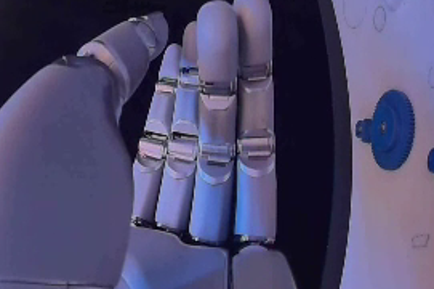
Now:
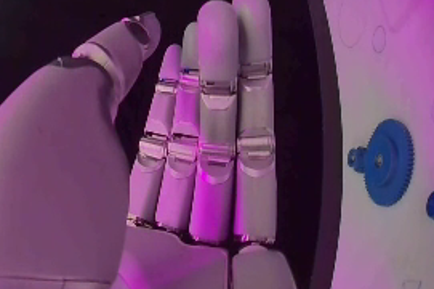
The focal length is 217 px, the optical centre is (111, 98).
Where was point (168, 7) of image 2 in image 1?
[176, 2]
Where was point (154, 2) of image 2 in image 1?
out of view
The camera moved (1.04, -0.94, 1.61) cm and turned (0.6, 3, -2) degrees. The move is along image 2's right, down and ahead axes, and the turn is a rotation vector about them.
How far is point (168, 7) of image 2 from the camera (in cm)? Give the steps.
In image 1: (176, 2)
Lens distortion: too large to triangulate
Estimated depth ~ 44.8 cm
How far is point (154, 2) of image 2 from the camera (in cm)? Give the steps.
In image 1: out of view, so can't triangulate
Estimated depth ~ 46.8 cm
